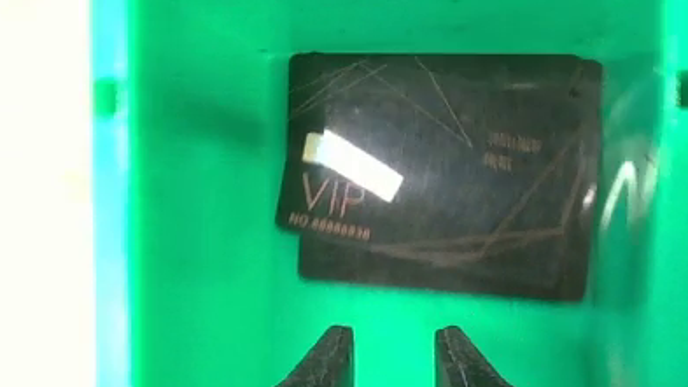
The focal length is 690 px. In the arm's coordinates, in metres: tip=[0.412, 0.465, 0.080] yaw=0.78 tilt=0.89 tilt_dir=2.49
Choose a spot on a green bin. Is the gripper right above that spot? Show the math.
Green bin: pixel (205, 4)
Spot straight below the gripper: (424, 318)
Offset right in the image ~ -0.039 m
Offset up in the image ~ 0.072 m
Image right, in the arm's axes = (cos(yaw), sin(yaw)) = (cos(0.78), sin(0.78)) = (0.711, 0.703)
Image up, in the arm's axes = (-sin(yaw), cos(yaw)) = (-0.703, 0.711)
Move = offset right * image right + offset up * image up = -0.039 * (0.711, 0.703) + 0.072 * (-0.703, 0.711) = (-0.078, 0.024) m
Target = tip + move = (0.412, 0.465) + (-0.078, 0.024) = (0.334, 0.489) m
Distance to move = sqrt((-0.078)**2 + 0.024**2) = 0.082 m
Lined up (within 0.02 m)? 0.082 >= 0.02, so no
